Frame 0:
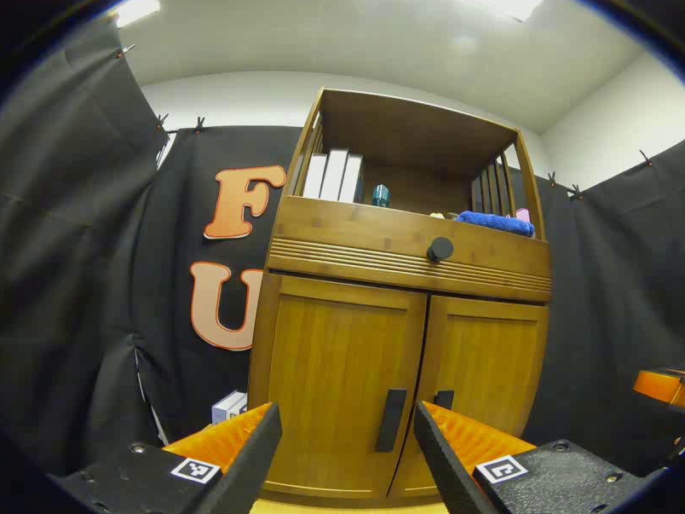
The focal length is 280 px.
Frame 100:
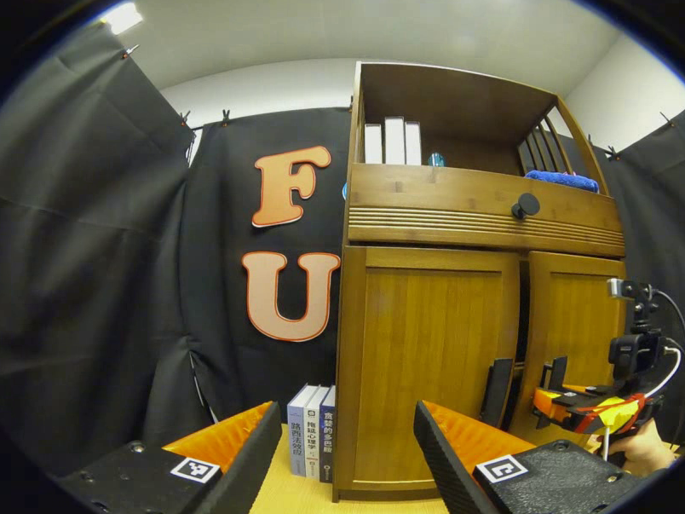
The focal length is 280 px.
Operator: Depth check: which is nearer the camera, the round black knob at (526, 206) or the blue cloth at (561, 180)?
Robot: The round black knob.
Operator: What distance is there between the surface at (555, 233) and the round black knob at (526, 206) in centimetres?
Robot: Approximately 9.0 centimetres.
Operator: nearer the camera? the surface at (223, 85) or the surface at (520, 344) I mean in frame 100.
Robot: The surface at (520, 344).
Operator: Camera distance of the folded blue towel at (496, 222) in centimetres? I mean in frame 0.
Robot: Approximately 50.3 centimetres.
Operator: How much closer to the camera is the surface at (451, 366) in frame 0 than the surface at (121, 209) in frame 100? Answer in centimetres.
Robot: 20.3 centimetres.
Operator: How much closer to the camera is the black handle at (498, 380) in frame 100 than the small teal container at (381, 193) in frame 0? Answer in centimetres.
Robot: 43.3 centimetres.
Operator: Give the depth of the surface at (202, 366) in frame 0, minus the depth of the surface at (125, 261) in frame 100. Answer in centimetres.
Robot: 19.0 centimetres.
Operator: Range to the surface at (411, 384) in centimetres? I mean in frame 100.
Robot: Approximately 34.9 centimetres.
